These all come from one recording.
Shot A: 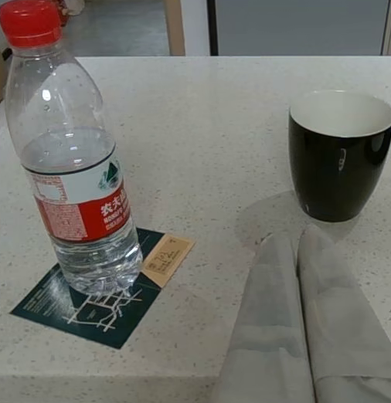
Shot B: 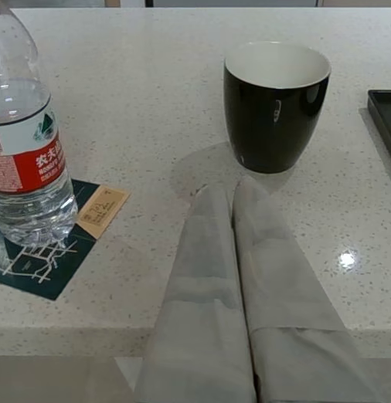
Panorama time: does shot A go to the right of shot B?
no
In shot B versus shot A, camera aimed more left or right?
right
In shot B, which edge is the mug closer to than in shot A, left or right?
left
